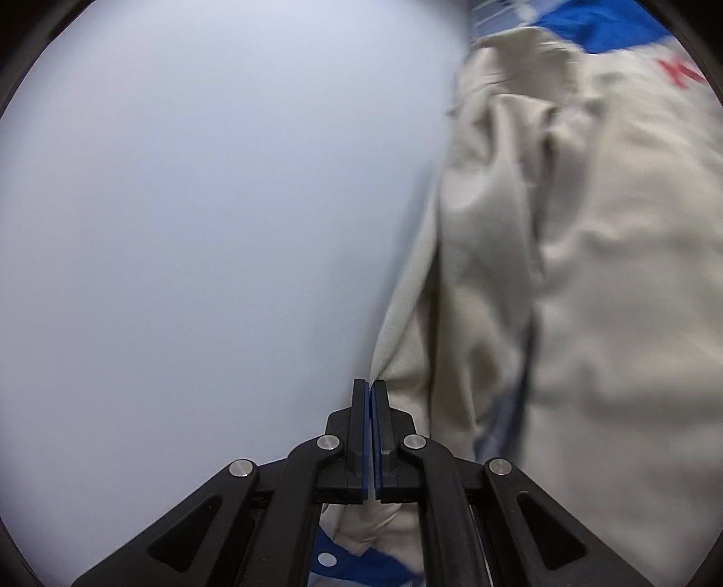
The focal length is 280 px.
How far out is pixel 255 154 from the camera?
224mm

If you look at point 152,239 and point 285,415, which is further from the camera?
point 285,415

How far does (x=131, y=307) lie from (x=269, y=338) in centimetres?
13.3

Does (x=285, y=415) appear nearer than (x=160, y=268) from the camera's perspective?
No

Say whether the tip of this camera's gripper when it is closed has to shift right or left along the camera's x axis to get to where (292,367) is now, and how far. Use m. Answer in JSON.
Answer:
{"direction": "left", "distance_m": 0.061}

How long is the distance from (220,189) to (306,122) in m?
0.118

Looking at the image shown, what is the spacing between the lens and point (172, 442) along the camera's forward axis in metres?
0.202

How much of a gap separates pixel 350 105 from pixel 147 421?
0.399 meters

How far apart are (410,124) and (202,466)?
18.53 inches

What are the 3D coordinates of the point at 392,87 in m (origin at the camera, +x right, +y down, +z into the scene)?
(0.052, -0.311, 0.291)

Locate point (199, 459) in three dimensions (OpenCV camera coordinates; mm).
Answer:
(-151, 142, 215)

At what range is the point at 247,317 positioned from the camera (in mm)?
236

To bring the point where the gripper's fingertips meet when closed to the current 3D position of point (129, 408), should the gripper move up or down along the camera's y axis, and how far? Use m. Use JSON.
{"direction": "down", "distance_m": 0.050}

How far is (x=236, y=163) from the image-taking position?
0.711 feet

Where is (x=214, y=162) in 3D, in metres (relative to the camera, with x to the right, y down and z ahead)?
(-0.129, -0.139, 0.207)

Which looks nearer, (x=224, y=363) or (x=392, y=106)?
(x=224, y=363)

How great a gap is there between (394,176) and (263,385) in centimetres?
26.9

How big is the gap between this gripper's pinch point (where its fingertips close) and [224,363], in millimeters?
153

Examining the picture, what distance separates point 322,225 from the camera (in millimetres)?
263

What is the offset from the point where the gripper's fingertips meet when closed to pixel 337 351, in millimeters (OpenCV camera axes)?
(-19, 2, 150)

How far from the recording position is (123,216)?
0.170 m

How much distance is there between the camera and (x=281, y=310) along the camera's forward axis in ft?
0.822

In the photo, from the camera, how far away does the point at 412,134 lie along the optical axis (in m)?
0.308

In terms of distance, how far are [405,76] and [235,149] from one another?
28.4cm

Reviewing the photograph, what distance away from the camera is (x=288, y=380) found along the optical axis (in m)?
0.257
